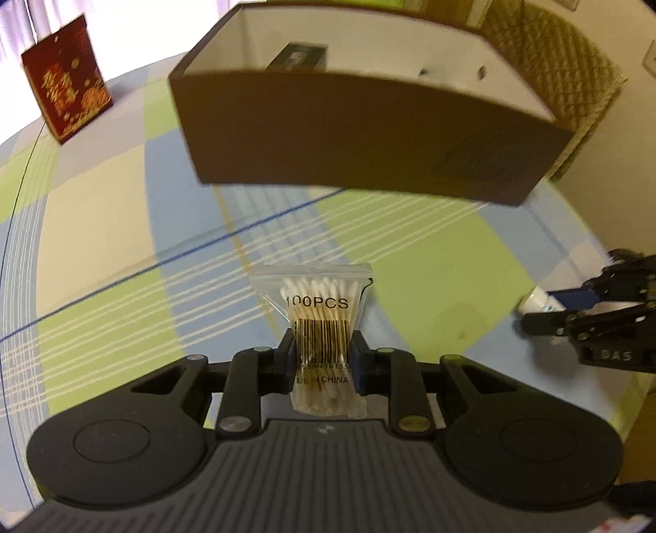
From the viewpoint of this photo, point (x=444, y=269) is 24.3 cm away.
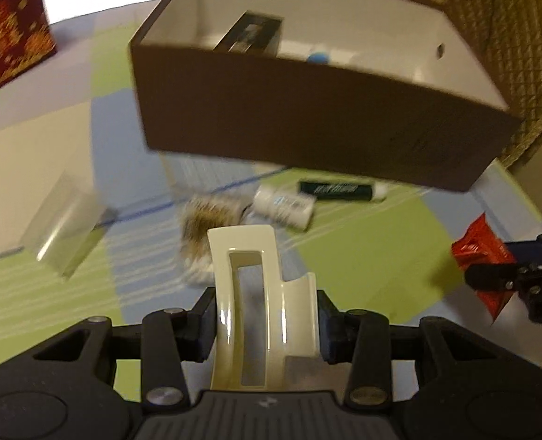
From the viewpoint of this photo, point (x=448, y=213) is 32.2 cm away.
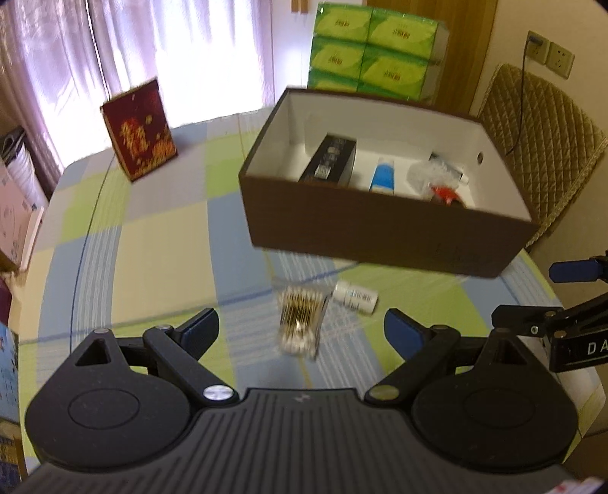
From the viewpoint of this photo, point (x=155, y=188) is 43.1 cm away.
